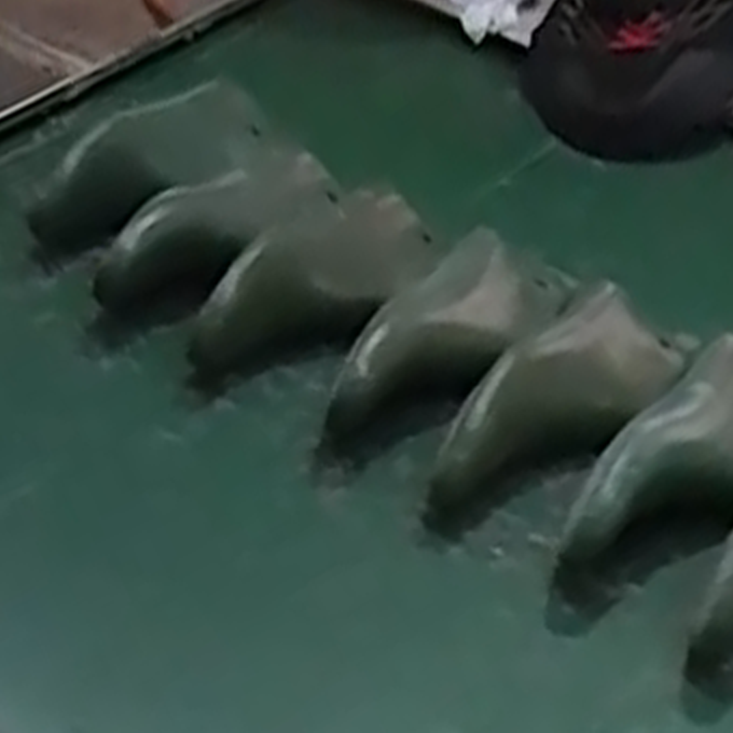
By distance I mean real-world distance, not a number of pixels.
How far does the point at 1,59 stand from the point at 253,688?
66.3 cm

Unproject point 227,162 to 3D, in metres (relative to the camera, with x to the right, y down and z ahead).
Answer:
(-0.100, -0.145, 1.022)

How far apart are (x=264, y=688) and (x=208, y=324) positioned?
0.267m

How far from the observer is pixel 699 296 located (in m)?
1.005

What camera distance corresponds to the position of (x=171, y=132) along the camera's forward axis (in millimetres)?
1031

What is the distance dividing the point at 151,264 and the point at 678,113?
43.6cm

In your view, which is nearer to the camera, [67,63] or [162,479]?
[162,479]

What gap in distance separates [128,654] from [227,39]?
701mm

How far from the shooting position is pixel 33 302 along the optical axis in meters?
0.955

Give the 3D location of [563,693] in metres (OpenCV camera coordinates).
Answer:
(0.104, 0.171, 0.720)

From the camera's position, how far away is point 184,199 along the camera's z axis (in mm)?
954

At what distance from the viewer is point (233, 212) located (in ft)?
3.179

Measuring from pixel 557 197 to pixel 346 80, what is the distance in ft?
0.878

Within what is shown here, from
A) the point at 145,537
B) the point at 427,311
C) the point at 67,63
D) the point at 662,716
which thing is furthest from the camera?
the point at 67,63

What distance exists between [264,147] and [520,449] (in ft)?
1.154

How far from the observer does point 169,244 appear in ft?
3.100

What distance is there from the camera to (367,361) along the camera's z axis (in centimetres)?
84.7

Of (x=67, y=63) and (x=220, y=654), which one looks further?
(x=67, y=63)

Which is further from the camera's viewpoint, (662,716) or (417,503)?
(417,503)

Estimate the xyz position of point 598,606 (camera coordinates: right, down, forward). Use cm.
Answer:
(12.9, 13.4, 77.0)

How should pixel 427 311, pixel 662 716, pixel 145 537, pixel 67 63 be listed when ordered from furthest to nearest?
pixel 67 63 → pixel 427 311 → pixel 145 537 → pixel 662 716

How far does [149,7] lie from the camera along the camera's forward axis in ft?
3.914

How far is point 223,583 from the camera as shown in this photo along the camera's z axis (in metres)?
0.773
